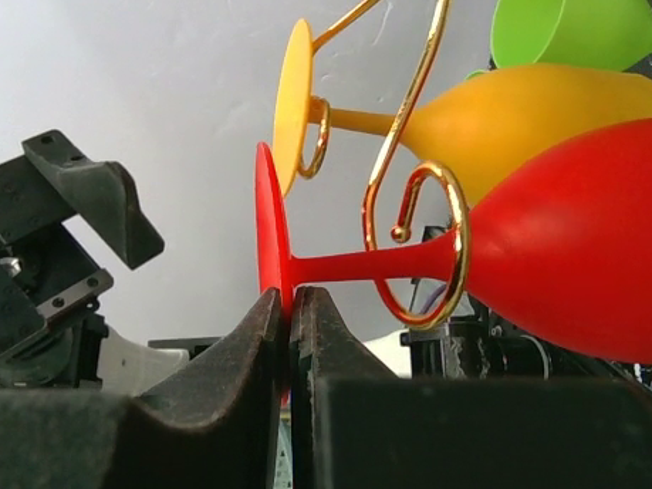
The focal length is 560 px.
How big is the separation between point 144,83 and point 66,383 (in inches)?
15.90

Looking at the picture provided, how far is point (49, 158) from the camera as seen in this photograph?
0.295 metres

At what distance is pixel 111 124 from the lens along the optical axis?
2.230 ft

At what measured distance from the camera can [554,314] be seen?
0.530ft

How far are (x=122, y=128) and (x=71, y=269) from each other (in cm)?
43.1

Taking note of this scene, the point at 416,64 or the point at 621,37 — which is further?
the point at 416,64

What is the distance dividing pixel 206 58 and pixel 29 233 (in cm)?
44.9

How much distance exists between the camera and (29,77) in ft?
2.098

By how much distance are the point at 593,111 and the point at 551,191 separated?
103 mm

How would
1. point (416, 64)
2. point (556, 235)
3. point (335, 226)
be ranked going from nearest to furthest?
point (556, 235) → point (416, 64) → point (335, 226)

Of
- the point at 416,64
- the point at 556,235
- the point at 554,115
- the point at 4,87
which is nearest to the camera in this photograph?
the point at 556,235

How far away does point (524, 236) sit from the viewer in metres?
0.158

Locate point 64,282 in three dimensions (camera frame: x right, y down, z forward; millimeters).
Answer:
(-139, 20, 294)

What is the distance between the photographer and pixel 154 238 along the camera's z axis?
279 millimetres

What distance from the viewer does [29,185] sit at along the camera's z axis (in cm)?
30.0

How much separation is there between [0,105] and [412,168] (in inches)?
20.90

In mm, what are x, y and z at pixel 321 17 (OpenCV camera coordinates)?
(-5, -282, 688)

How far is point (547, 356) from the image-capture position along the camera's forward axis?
0.544m

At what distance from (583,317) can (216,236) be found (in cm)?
64.9

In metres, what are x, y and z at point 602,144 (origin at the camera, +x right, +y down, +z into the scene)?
(0.082, -0.030, 0.164)

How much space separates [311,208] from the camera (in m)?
0.785

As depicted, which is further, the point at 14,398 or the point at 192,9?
the point at 192,9

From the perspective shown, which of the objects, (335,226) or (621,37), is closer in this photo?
(621,37)
